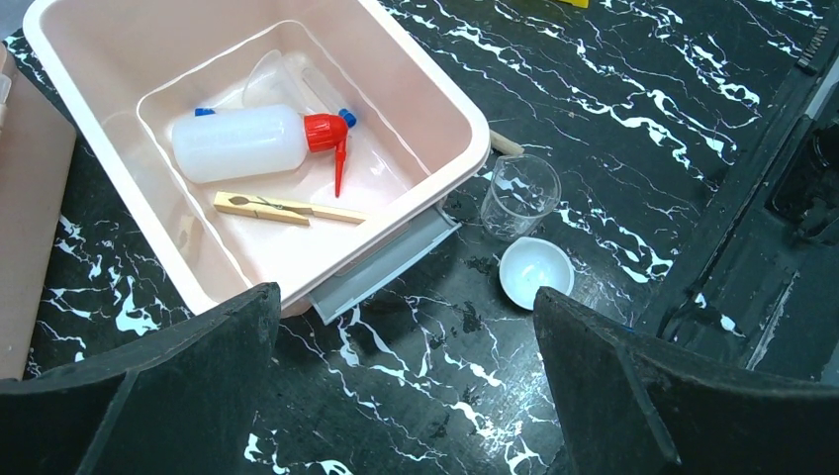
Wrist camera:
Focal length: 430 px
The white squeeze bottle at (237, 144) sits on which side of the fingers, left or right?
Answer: Left.
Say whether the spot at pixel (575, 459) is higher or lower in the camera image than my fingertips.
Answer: Lower.
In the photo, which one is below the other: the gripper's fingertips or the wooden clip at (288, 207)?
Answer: The gripper's fingertips.
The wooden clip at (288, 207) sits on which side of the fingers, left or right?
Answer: Left.
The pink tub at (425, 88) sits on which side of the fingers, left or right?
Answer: Right.
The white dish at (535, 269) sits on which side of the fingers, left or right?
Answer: Right.
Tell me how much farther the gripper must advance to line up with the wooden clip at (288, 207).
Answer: About 0.196m.
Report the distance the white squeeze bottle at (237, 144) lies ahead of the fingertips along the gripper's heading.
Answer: About 0.222m.
